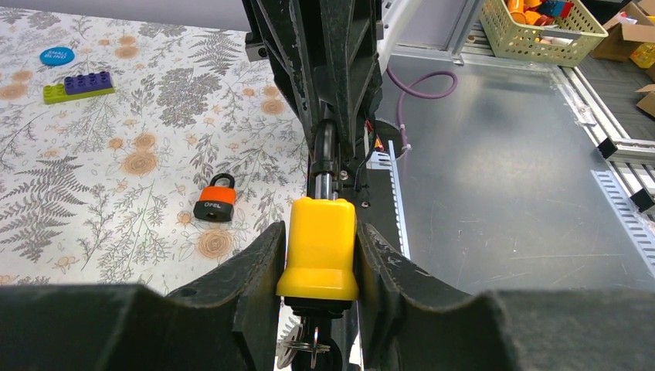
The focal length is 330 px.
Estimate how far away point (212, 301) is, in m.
0.065
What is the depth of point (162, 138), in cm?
49.2
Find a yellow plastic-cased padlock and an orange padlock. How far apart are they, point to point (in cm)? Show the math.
Yellow plastic-cased padlock: pixel (317, 276), depth ~ 10.8 cm
Orange padlock: pixel (215, 205), depth ~ 40.6 cm
Offset across the image ~ 13.6 cm
Depth offset = 40.6 - 10.8 = 29.8 cm
Distance = sqrt(offset across the image**2 + depth offset**2) = sqrt(13.6**2 + 29.8**2) = 32.8 cm
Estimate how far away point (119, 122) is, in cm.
50.2
